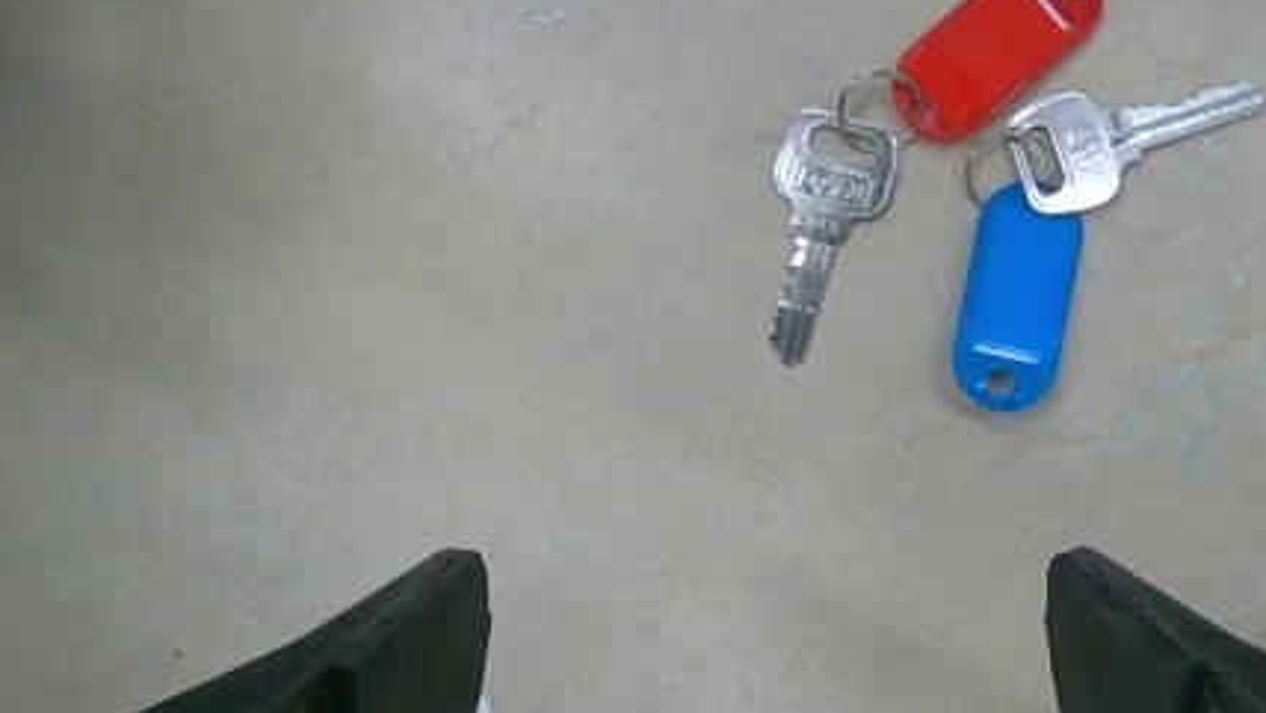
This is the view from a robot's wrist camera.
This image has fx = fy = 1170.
Query: Picture-wise, does getting the blue tag to the silver key @ (1092, 140) require moving it down or up?
Options: up | down
Result: up
Query: What camera-frame translation would place the silver key @ (1092, 140) exactly where the red-tagged key @ (1033, 13) is (left/right, up/down, forward/back)?
Options: 1.3 cm to the left, then 2.5 cm down, then 0.2 cm back | 1.3 cm to the left, then 2.5 cm up, then 0.2 cm back
Result: 1.3 cm to the left, then 2.5 cm up, then 0.2 cm back
Query: Is the blue tag narrow enough to fit in the gripper, which opens to 0.9 cm?
Options: Yes | No
Result: No
Query: Should the blue tag be slid right or left to be centred horizontally, assuming the camera doesn't move?
Options: left | right
Result: left
